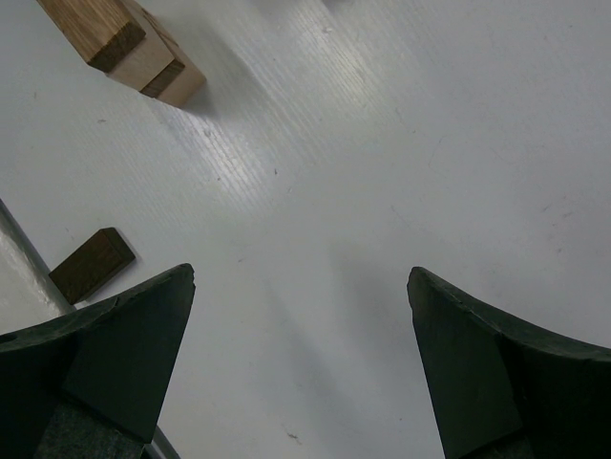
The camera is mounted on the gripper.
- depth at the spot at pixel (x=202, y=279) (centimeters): 27.5
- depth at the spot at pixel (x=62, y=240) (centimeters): 29.0
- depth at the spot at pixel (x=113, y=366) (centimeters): 9.2
